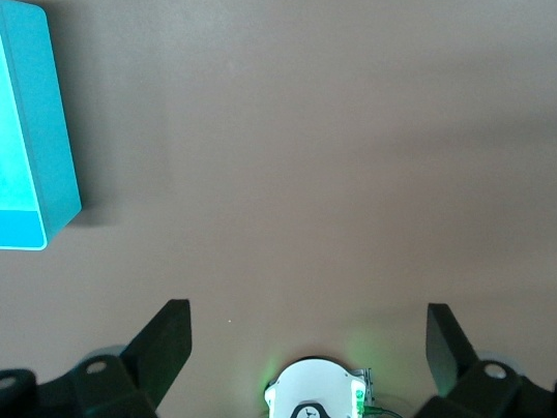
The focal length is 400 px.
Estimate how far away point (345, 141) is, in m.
0.598
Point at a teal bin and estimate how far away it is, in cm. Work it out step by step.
Position in the image: (39, 200)
Endpoints: (40, 8), (40, 249)
Span in pixels = 249 - 8 = 241 px
Physical span ≈ 32.2 cm
Distance from the camera = focal length · physical span / span in pixels = 400 · 32.2 / 241 = 53.4 cm
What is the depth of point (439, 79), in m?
0.571
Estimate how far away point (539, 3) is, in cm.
54.0
